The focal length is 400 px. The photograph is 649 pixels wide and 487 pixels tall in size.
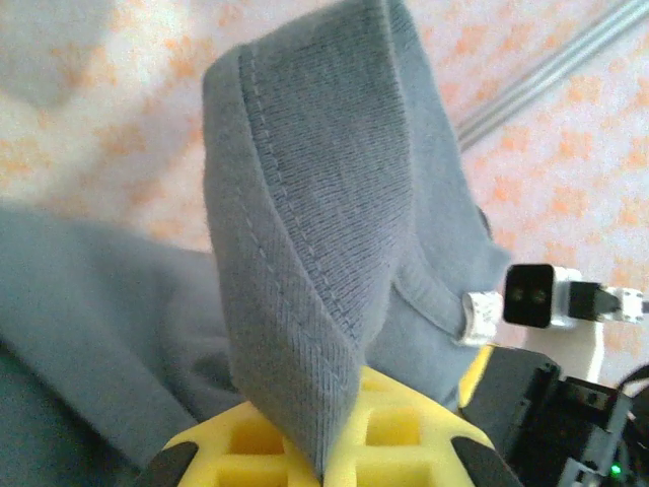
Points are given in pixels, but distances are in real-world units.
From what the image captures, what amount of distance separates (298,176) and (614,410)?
0.218 metres

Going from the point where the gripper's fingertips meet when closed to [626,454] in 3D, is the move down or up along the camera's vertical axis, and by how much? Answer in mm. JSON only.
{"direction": "down", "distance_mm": 79}

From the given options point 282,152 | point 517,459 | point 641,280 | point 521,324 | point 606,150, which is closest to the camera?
point 282,152

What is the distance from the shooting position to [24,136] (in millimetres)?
381

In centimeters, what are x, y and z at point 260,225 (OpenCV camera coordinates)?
(-0.9, -0.3, 6.1)

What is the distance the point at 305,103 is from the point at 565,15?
2.292 feet

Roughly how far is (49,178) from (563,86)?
770 mm

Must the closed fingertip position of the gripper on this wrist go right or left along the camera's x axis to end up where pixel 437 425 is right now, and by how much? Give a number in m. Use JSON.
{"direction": "right", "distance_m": 0.019}

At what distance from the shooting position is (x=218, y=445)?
0.206ft

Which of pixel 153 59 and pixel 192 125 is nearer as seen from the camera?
pixel 153 59

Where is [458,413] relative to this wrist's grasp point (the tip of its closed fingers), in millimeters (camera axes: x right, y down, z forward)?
(68, 49, 103)

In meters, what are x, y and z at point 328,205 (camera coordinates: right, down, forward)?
(0.001, -0.006, 0.065)

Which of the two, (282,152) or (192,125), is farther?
(192,125)

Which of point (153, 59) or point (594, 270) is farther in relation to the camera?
point (594, 270)

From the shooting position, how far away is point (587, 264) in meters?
0.621

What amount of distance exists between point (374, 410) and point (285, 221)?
0.038 meters

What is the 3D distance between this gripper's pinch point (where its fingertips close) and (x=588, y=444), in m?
0.170

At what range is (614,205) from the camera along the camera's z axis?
2.012ft

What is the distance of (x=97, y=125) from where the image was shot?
1.326 feet

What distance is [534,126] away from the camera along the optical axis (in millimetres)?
684

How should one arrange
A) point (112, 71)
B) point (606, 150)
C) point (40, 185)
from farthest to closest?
1. point (606, 150)
2. point (40, 185)
3. point (112, 71)

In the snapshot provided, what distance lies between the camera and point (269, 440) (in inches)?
2.80

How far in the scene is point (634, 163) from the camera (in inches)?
23.90

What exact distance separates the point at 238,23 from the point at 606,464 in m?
0.425

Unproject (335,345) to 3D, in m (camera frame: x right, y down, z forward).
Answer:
(0.002, 0.015, 0.061)

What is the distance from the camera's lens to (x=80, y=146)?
416 mm

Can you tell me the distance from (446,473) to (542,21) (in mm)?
689
